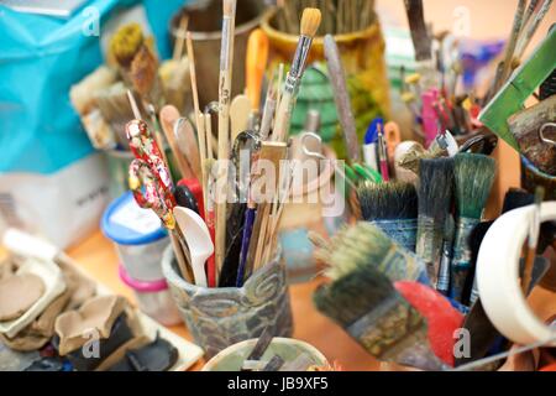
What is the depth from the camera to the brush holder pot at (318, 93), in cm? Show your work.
Opposite edges: (266, 13), (346, 157)
Real size across the line of sight: about 18.6 cm
Size in pixels = sqrt((346 - 266)^2 + (157 - 13)^2) = 165 px
Focal length: about 570 px
Depth = focal length * real size / size in pixels = 570 * 18.6 / 165 = 64.3 cm
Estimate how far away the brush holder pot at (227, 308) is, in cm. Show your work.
Opposite edges: (169, 289), (289, 289)
Real size across the line of sight: about 10.5 cm
Size in pixels = 289 - 169 = 120 px
Depth = focal length * real size / size in pixels = 570 * 10.5 / 120 = 49.9 cm
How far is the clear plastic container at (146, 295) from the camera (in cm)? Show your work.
Opposite edges: (122, 265), (162, 324)
Real size across the line of sight: about 7.5 cm
Size in pixels = sqrt((162 - 122)^2 + (324 - 265)^2) = 71 px
Depth = focal length * real size / size in pixels = 570 * 7.5 / 71 = 60.2 cm
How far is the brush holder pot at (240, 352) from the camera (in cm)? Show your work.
Opposite edges: (203, 364), (328, 364)
Real size across the line of sight: about 9.9 cm
Size in pixels = 328 - 203 = 125 px
Depth = focal length * real size / size in pixels = 570 * 9.9 / 125 = 45.1 cm
